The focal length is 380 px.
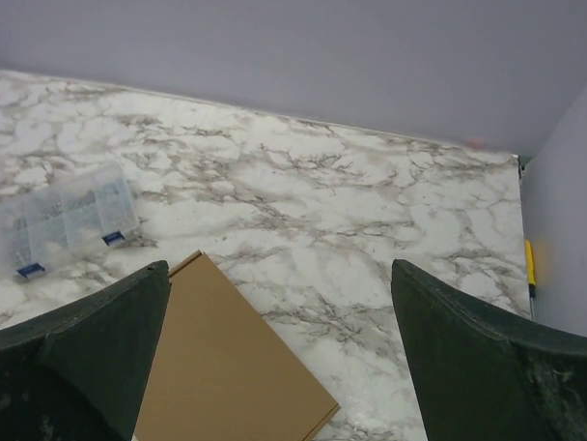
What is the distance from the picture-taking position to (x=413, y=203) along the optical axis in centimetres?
63.0

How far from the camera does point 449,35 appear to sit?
0.55m

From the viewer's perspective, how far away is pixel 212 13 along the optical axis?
0.61 metres

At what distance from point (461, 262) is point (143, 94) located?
68.9 centimetres

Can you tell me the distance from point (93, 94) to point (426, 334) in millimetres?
868

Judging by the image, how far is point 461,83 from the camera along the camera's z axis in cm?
60.7

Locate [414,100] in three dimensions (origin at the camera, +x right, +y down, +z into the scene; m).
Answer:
(0.211, -0.209, 0.654)

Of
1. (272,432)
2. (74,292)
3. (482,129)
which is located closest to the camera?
(272,432)

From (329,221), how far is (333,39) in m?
0.29

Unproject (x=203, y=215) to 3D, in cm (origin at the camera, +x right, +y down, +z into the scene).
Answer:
(-14.8, -0.9, 62.0)

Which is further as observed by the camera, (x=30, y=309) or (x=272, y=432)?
(x=30, y=309)

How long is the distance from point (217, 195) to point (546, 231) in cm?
52.9

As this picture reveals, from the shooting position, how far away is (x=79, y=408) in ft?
0.28

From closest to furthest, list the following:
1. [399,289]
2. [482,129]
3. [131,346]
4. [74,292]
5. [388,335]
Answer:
[131,346] < [399,289] < [388,335] < [74,292] < [482,129]

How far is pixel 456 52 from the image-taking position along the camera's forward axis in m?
0.57

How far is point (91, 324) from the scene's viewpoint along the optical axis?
0.09 m

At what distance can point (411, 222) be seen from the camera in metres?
0.61

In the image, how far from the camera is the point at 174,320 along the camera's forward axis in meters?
0.46

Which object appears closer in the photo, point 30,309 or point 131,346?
point 131,346

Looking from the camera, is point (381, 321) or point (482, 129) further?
point (482, 129)

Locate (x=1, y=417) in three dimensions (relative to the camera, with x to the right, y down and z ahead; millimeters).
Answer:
(-51, 34, 65)

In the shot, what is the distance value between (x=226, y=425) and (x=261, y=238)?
0.896ft

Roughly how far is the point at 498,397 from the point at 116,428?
9.7 cm
